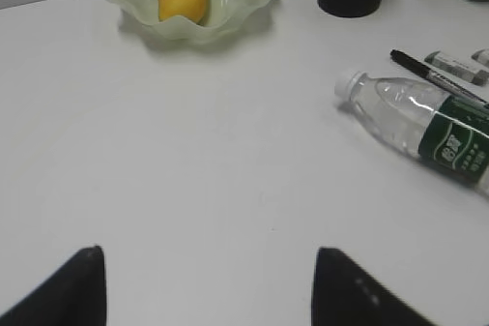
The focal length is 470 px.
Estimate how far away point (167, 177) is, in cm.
44.9
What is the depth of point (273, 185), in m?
0.434
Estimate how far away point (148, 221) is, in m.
0.419
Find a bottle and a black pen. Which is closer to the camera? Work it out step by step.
Bottle: pixel (448, 132), depth ≈ 39.7 cm
Black pen: pixel (407, 62), depth ≈ 51.8 cm
Depths: 39.7 < 51.8
Closer to the camera: bottle
